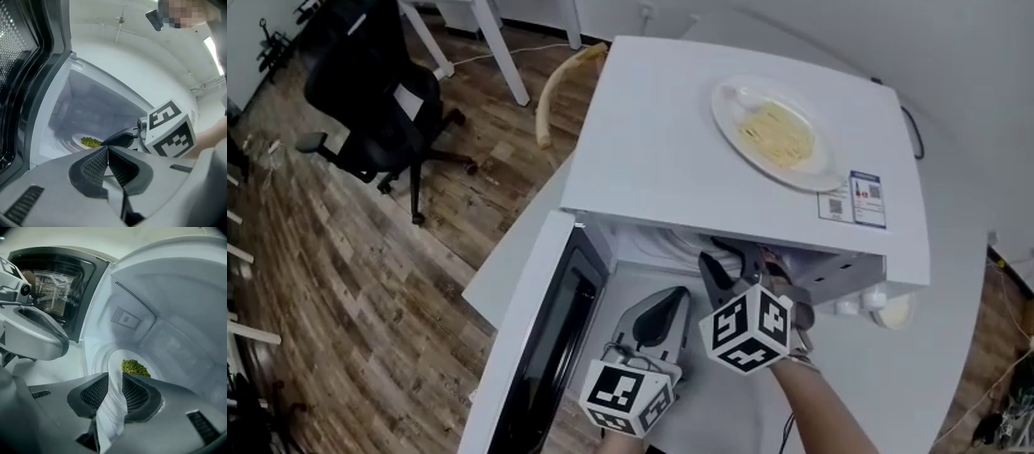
Work out how much farther the surface at column 125, row 88 lies from the camera than the surface at column 91, row 81 does.
Options: 7.2 cm | 3.4 cm
-> 3.4 cm
Which of the surface at column 83, row 72 or the surface at column 46, row 74 is the shorter distance from the camera?
Options: the surface at column 46, row 74 | the surface at column 83, row 72
-> the surface at column 46, row 74
Estimate the camera's range to the surface at column 123, row 95.
Options: 10.4 cm | 26.7 cm | 42.9 cm | 16.7 cm
-> 16.7 cm
Camera-to-surface at column 50, row 102 range?
Options: 9.0 cm | 5.3 cm
-> 9.0 cm
More than 10 cm between the camera and the surface at column 78, row 83?
Options: Yes | No
-> Yes
